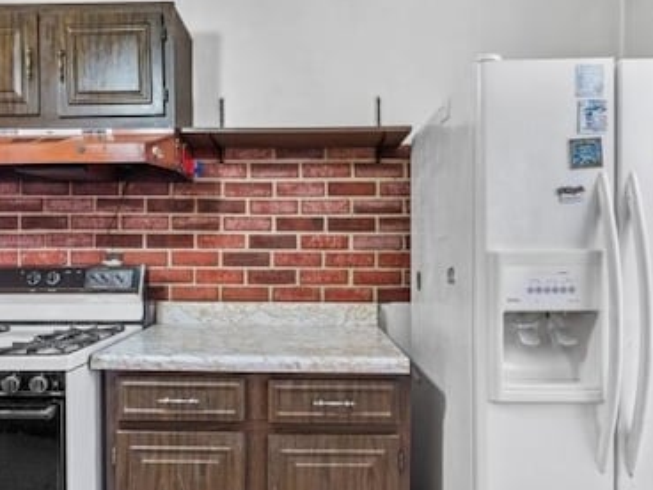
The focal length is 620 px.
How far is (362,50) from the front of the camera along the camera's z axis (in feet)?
8.57

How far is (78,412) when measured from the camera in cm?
169

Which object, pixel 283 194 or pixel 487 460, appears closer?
pixel 487 460

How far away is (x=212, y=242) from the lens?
2572 millimetres

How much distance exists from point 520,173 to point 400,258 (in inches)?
44.5

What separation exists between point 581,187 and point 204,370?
112 centimetres

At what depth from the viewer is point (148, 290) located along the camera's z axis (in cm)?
253

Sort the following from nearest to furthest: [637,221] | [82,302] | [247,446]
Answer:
[637,221], [247,446], [82,302]

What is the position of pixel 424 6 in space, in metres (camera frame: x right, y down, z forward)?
(0.40, -0.98, 2.63)

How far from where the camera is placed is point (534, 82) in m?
1.50

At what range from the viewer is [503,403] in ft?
4.91

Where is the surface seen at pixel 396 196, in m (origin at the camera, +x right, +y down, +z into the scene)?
(0.29, -0.20, 2.60)

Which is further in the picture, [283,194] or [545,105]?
[283,194]

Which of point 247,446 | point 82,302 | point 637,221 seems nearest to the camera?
point 637,221

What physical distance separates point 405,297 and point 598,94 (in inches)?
49.6

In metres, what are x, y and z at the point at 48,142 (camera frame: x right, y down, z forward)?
(-0.94, -0.34, 2.06)

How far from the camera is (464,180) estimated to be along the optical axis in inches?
62.8

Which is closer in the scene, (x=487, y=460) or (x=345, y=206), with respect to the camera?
(x=487, y=460)

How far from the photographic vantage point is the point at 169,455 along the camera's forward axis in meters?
1.79

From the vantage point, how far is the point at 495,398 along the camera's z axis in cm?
149

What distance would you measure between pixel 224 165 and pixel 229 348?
0.94 meters

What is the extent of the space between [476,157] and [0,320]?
6.42ft

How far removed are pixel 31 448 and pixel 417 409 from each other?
1.37 m
